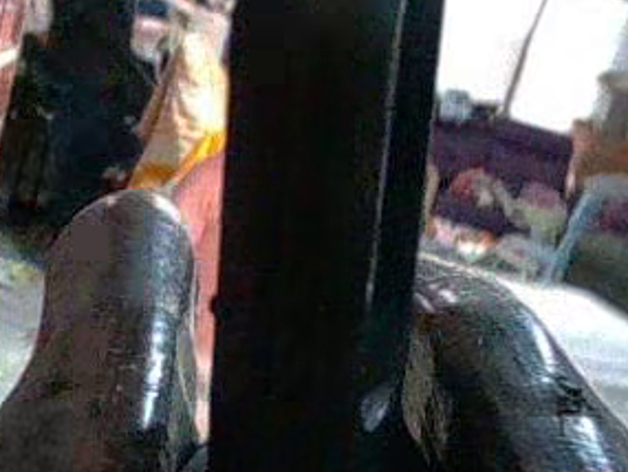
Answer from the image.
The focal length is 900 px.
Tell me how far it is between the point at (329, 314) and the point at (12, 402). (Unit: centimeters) It comes to 2.5 centimeters.
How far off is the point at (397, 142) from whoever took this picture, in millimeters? 67 millimeters.
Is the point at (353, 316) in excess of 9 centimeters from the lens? No.
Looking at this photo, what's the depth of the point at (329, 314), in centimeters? The point at (329, 314) sits about 6.1 centimeters away.
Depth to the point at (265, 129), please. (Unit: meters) Looks like 0.061 meters.
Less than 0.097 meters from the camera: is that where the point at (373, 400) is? Yes.
